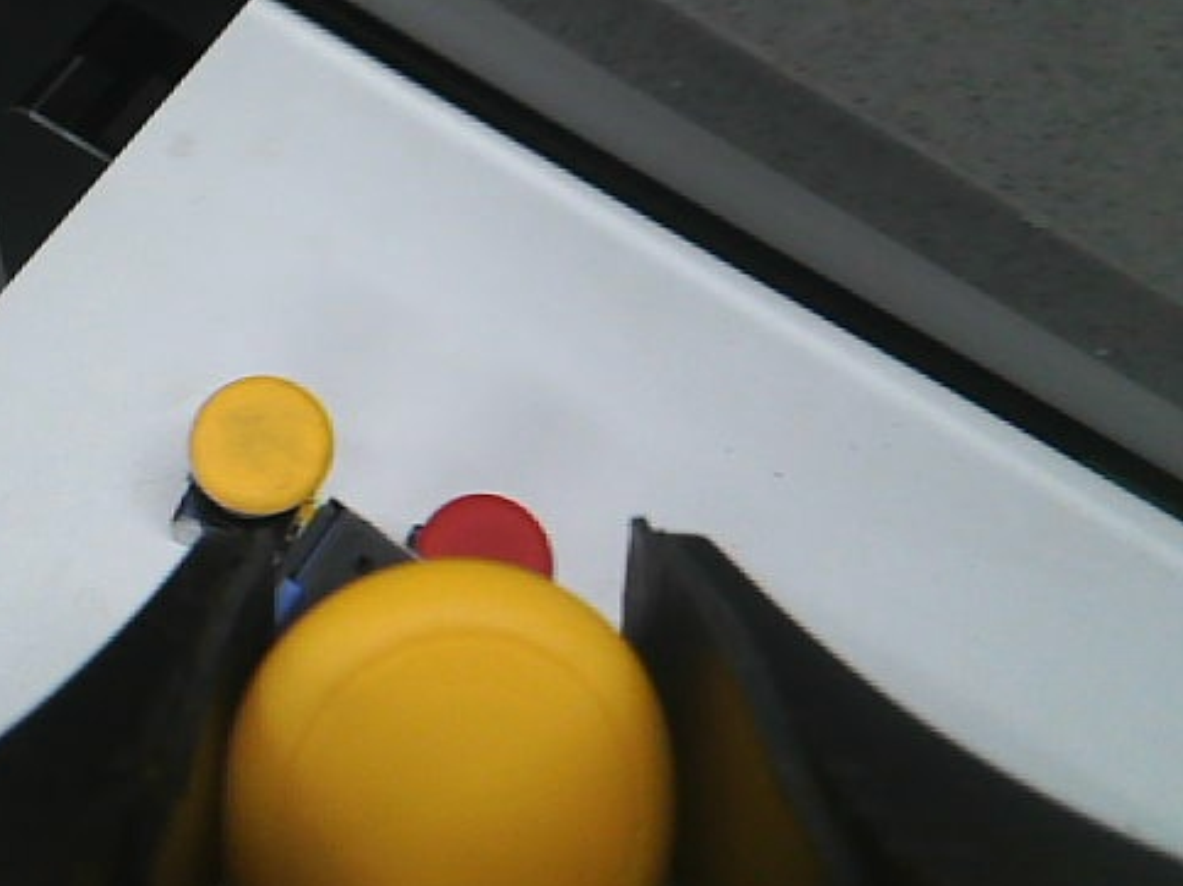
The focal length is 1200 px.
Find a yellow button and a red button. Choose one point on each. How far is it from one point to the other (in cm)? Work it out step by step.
Yellow button: at (263, 434), depth ≈ 31.3 cm
Red button: at (476, 524), depth ≈ 31.7 cm
Difference in the image plane ≈ 6.1 cm
Depth difference = 31.7 − 31.3 = 0.4 cm
Straight-line distance = √(difference in the image plane² + depth difference²) = √(6.1² + 0.4²) = 6.1 cm
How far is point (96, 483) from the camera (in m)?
0.373
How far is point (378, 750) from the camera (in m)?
0.094
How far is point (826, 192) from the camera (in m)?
0.401
